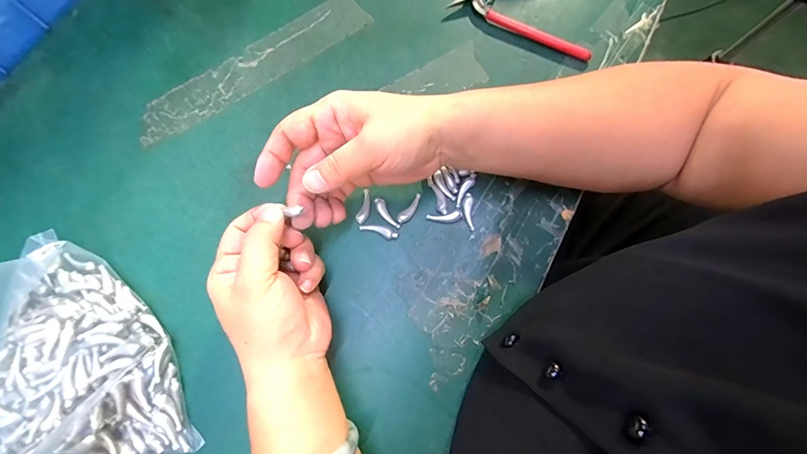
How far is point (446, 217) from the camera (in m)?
0.300
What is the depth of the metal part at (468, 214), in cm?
30.5
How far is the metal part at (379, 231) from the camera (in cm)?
30.2
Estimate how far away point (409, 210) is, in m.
0.303
